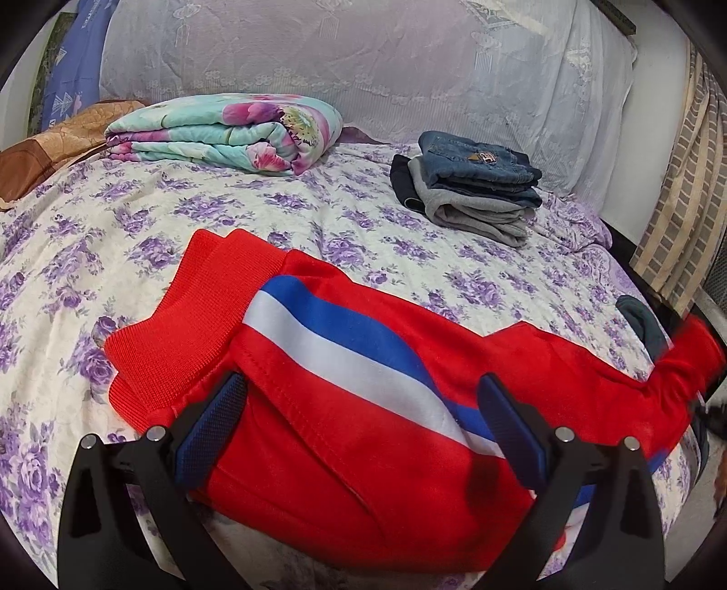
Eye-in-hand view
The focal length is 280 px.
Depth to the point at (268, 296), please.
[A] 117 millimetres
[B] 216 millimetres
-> A
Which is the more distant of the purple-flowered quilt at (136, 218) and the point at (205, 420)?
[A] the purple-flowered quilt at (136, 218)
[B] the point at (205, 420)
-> A
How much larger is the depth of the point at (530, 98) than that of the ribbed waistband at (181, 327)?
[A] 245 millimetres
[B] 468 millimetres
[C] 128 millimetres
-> B
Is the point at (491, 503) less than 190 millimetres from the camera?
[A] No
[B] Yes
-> B
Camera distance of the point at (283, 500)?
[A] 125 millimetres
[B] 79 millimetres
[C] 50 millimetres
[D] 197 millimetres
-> B
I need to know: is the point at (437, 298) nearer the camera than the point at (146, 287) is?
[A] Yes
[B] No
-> B
